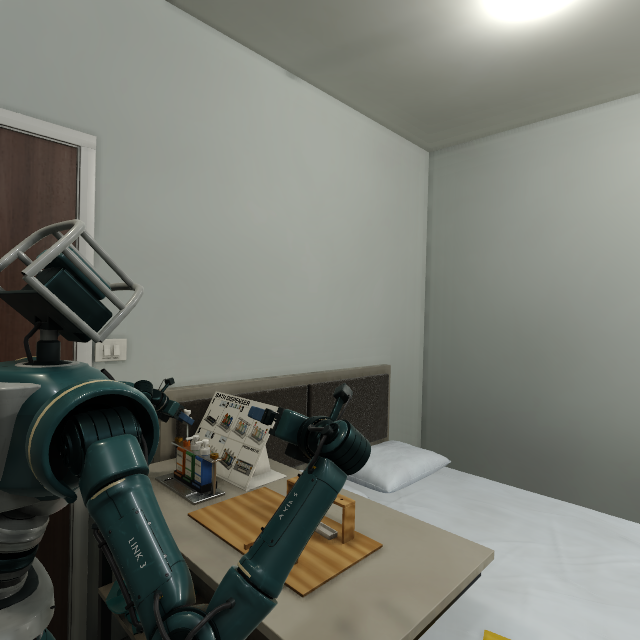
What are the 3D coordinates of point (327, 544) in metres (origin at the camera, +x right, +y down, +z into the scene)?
(0.020, 0.586, 1.093)

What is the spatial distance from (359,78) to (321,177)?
551 millimetres

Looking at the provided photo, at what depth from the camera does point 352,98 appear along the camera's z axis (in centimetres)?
249.3

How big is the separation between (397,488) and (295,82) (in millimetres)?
2181

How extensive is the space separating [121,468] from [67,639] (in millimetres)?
1537

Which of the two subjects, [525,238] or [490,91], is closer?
[490,91]

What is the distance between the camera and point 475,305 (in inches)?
118.26

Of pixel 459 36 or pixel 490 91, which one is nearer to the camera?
pixel 459 36

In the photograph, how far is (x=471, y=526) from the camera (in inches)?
70.58

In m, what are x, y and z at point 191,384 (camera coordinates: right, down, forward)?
(-0.576, 0.289, 1.877)

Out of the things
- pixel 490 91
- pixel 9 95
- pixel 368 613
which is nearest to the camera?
pixel 368 613

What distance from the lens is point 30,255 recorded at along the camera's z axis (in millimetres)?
1435

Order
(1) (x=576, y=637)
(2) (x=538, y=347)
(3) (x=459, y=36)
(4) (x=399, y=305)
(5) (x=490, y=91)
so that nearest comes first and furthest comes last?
(1) (x=576, y=637), (3) (x=459, y=36), (5) (x=490, y=91), (2) (x=538, y=347), (4) (x=399, y=305)

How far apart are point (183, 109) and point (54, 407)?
1.616 meters

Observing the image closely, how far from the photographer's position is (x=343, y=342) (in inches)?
102.72

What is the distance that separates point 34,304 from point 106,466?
0.354 meters

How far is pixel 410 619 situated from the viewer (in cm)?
84.1

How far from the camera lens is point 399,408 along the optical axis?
3.075 m

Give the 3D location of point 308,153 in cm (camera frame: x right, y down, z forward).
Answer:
(-6.5, -93.5, 235.3)

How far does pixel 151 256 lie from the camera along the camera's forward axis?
68.21 inches

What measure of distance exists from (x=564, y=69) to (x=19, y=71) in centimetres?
242.4

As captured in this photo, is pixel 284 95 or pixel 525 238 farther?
pixel 525 238

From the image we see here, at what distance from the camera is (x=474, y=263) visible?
9.883ft
